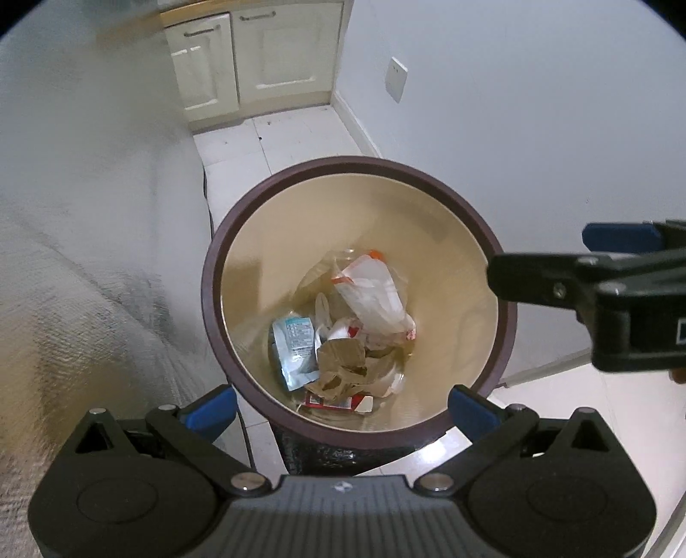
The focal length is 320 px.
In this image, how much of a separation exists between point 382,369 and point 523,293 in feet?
1.143

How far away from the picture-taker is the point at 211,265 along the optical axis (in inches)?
8.46

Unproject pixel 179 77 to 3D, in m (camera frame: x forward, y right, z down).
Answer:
(0.669, -0.490, -0.707)

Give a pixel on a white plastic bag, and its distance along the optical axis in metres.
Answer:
[373,295], 0.380 metres

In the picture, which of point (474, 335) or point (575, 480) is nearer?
point (575, 480)

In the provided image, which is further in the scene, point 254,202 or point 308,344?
point 308,344

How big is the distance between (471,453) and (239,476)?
54 millimetres

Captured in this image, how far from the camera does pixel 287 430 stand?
0.187 metres

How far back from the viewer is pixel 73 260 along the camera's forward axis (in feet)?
0.522

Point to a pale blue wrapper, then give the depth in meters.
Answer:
(294, 343), 0.398 meters

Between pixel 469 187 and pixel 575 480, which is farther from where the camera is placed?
pixel 469 187

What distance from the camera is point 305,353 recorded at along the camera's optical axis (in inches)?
15.70

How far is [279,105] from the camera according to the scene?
95.8 cm

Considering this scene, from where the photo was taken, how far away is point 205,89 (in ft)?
2.487

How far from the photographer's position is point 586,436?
0.072m

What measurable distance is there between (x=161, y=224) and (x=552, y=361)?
2.265 feet

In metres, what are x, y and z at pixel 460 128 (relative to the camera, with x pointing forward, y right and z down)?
(0.529, 0.235, -0.366)

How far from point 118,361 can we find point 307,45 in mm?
1043

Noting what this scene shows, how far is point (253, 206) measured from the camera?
239 mm
